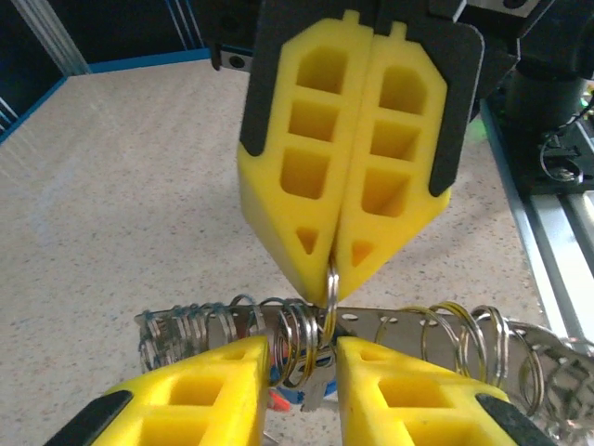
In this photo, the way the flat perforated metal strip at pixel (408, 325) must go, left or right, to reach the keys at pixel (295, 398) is left.
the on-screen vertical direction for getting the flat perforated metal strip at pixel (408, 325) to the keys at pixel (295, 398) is down
